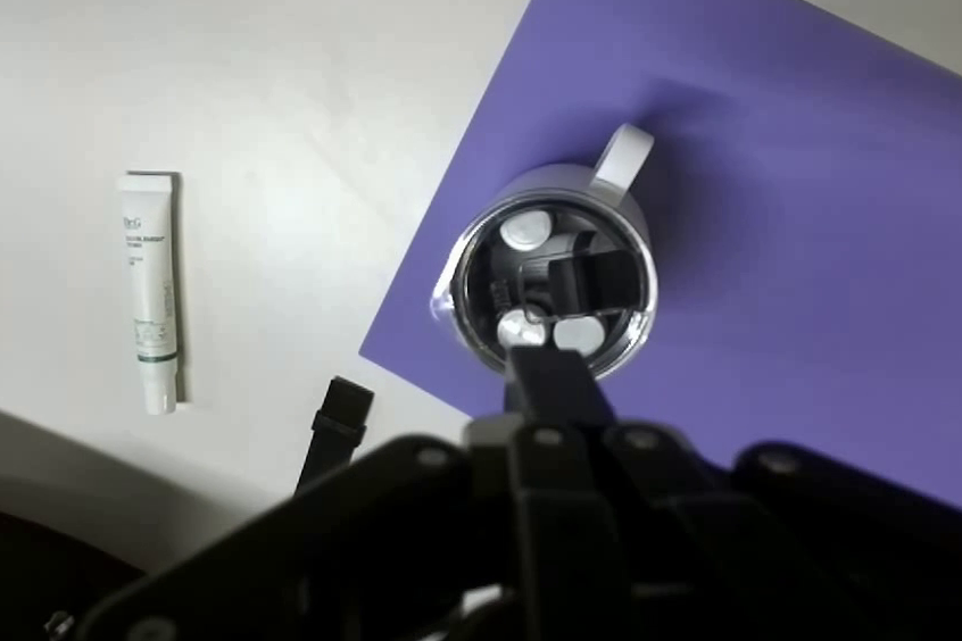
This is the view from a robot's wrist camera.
**Which direction, left or right from the camera's perspective, does the black slider travel if someone pushes it directly toward the white tube?**
Left.

**To grab the white tube from the side while staying clear of the black slider, approach from its right or left side, camera's view?**
Left.

